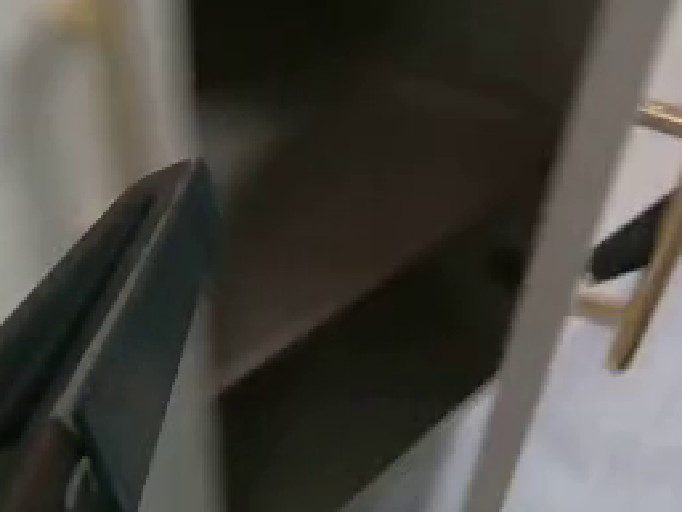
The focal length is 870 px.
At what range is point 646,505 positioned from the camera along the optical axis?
0.92m

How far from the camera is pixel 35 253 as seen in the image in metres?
0.47

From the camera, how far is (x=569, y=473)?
3.083ft

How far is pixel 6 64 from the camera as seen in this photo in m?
0.40
